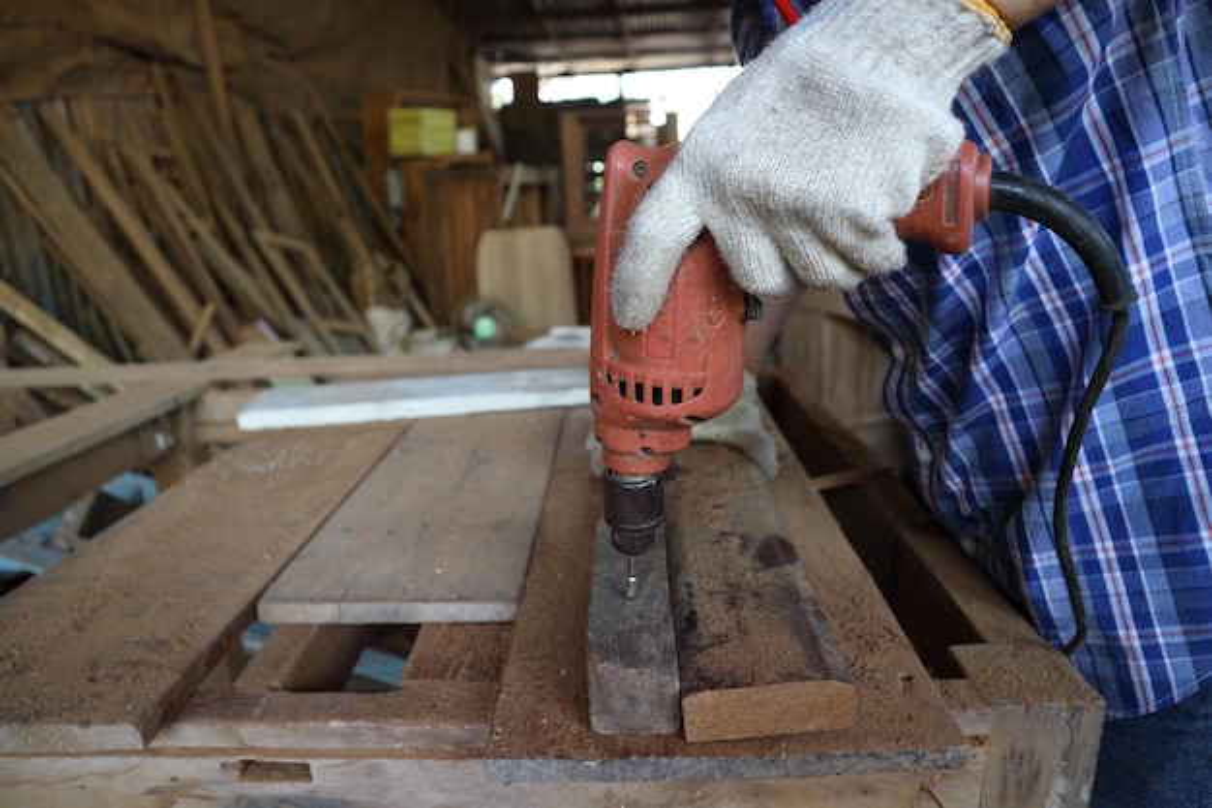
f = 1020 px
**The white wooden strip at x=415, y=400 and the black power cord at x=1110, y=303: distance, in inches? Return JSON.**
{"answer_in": 25}

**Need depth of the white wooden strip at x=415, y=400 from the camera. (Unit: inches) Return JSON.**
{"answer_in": 38}

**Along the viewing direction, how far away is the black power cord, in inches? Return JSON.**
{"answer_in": 20}

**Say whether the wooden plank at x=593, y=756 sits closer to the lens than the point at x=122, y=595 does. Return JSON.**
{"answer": true}

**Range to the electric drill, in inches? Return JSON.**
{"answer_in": 20}

